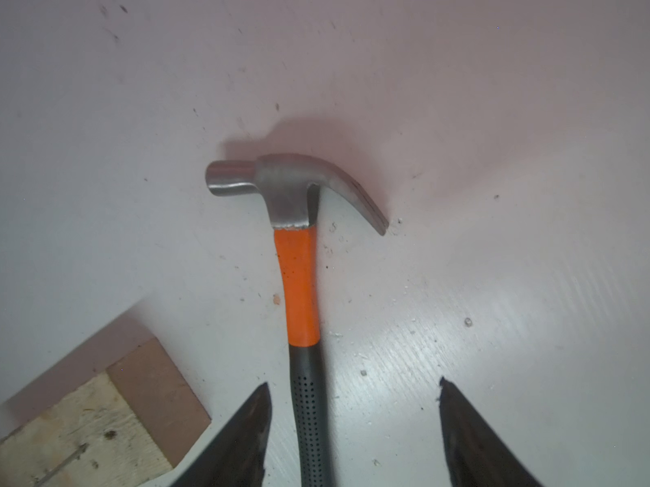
How far is the hammer at (298, 287) beyond where the jaws currently end, along the gripper axis? Roughly is fine. Tell me briefly.
Answer: Approx. 8 centimeters.
Check: the hammer at (298, 287) lies to the left of the end effector?
Answer: yes
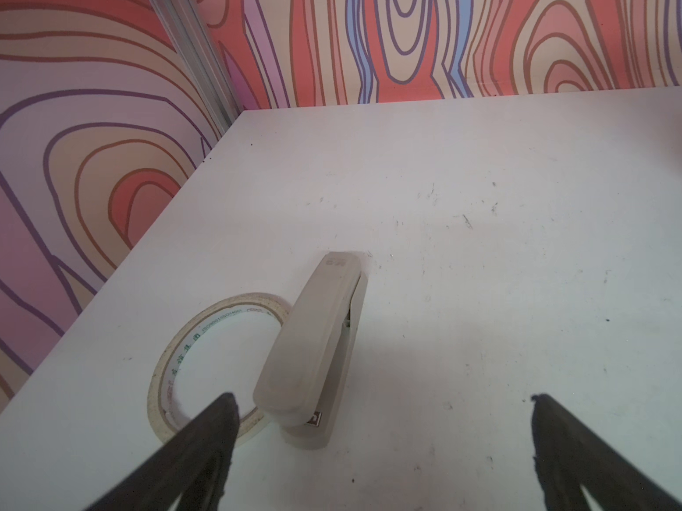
How far is the tape roll at (213, 359) beyond where the jaws currently end, along the gripper axis? Roughly is fine. Tell me briefly.
Answer: Approx. 8 centimeters.
Check: the beige stapler at (314, 341) lies to the left of the end effector?
Answer: yes
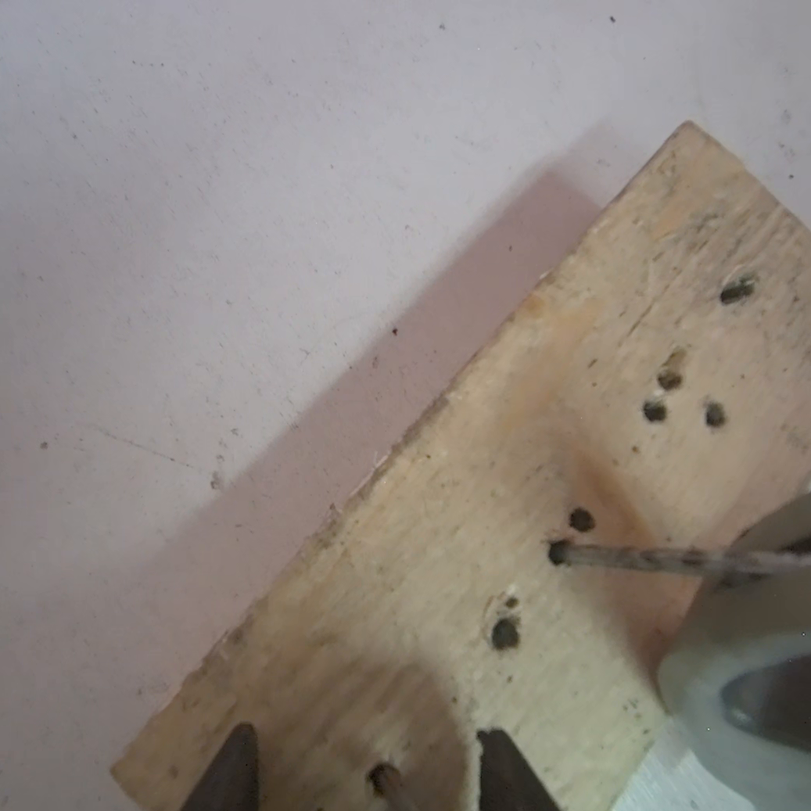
How far is the board at (545, 455) beyond where the jaws currently end, along the gripper axis? Roughly is fine. Tell me briefly.
Answer: Approx. 4 centimeters.
Check: the board at (545, 455) lies to the left of the end effector?
Answer: no
